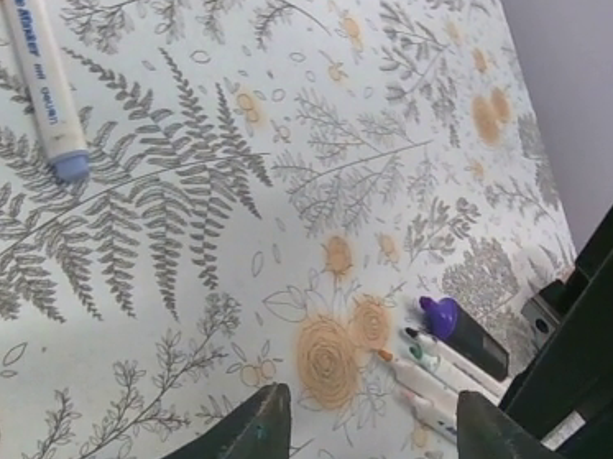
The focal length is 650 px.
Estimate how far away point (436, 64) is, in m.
0.447
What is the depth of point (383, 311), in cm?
34.3
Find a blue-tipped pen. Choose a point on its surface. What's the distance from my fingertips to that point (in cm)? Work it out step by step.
Where the fingertips would meet: pixel (372, 405), depth ≈ 14.9 cm
Blue-tipped pen: pixel (30, 33), depth ≈ 20.7 cm
Forward = object depth − fingertip depth = 20.7 − 14.9 = 5.8 cm
Right of the fingertips ≈ -11.2 cm
Down from the fingertips ≈ -11.3 cm
Straight-line distance = √(forward² + right² + down²) = √(5.8² + (-11.2)² + (-11.3)²) = 16.9 cm
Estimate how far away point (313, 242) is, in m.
0.310
